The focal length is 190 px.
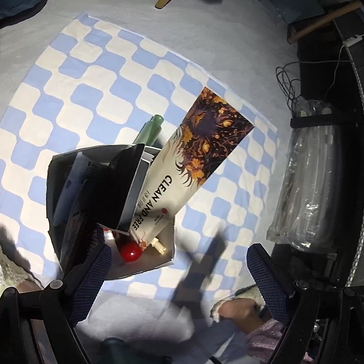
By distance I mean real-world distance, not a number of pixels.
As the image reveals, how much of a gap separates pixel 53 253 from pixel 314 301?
349 mm

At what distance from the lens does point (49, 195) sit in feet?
0.848

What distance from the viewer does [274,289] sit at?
72 millimetres

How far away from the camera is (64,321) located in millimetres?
43

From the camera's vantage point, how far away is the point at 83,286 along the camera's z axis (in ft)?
0.223

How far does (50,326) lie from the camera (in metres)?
0.038

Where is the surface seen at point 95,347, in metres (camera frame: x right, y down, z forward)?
(-0.200, 0.376, 0.275)

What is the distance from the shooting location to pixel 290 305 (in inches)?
2.35

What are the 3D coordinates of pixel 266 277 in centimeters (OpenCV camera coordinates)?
(4.4, 4.9, 8.2)

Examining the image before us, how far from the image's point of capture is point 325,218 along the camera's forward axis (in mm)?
489

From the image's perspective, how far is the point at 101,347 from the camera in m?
0.284
